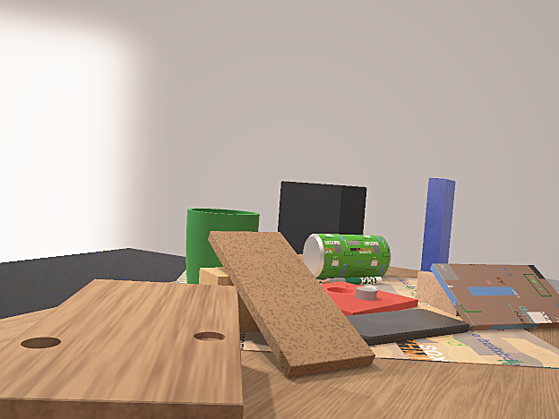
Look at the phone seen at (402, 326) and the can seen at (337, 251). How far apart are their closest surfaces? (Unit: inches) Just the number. 7.4
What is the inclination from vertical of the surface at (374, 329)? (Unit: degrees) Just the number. 90
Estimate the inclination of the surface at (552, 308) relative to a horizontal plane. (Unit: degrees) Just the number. 33
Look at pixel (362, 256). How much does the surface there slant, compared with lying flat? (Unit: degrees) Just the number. 82
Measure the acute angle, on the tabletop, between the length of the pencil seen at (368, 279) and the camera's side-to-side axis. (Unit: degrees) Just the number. 27
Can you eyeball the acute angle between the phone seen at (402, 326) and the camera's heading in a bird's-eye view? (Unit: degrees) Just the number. 58
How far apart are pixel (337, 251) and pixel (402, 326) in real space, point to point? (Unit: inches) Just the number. 10.3
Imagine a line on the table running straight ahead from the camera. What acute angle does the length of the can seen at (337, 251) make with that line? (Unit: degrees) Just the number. 67
